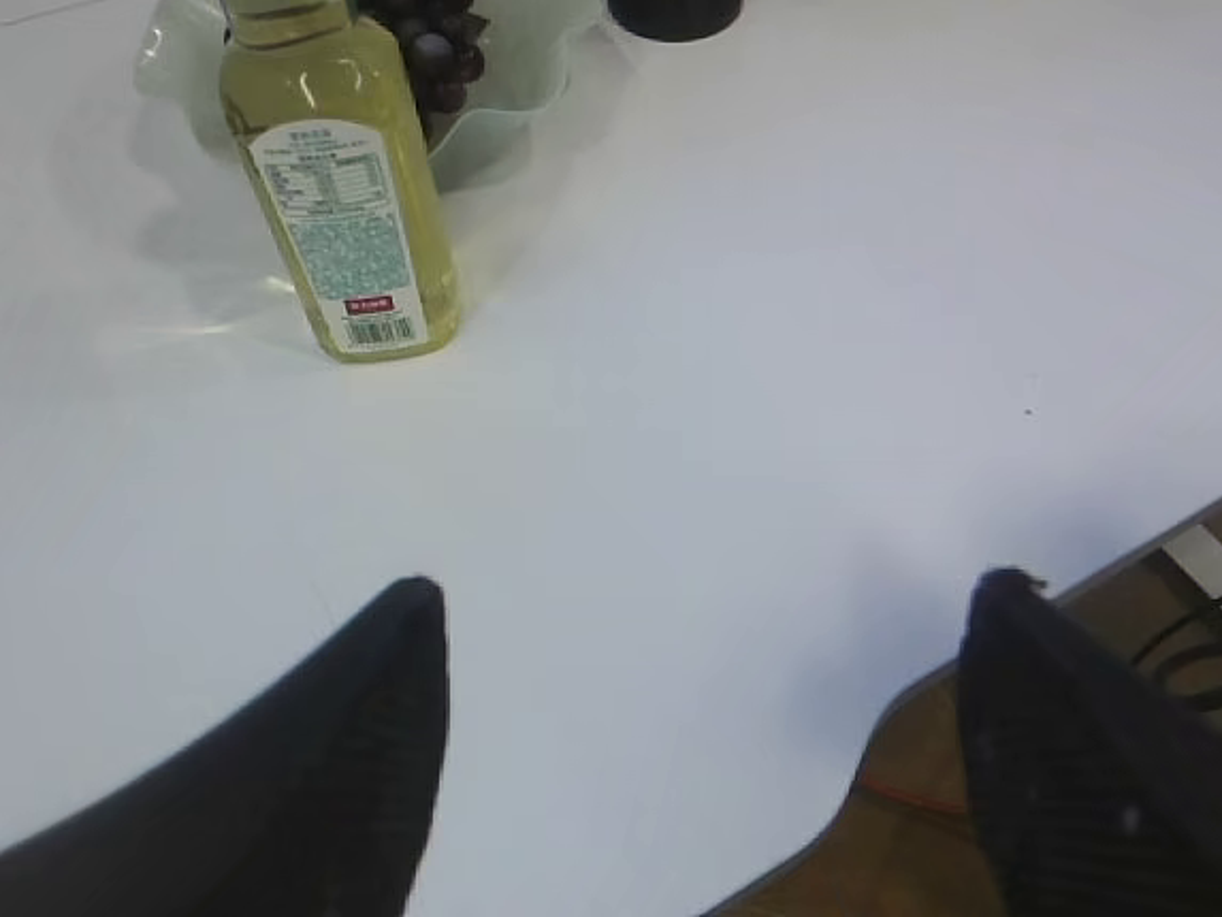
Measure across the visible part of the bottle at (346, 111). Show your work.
Physical size ~ 6.0 cm
Edge pixels: (237, 142), (410, 94)
Size in pixels = sqrt((410 - 237)**2 + (142 - 94)**2) = 180 px
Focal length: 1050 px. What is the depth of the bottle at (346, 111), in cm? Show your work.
Distance = focal length * physical size / size in pixels = 1050 * 6.0 / 180 = 35.0 cm
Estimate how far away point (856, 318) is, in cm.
46.4
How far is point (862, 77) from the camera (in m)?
0.573
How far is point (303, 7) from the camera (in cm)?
33.5
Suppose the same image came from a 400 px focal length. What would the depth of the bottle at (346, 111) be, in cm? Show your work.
Distance = focal length * physical size / size in pixels = 400 * 6.0 / 180 = 13.3 cm
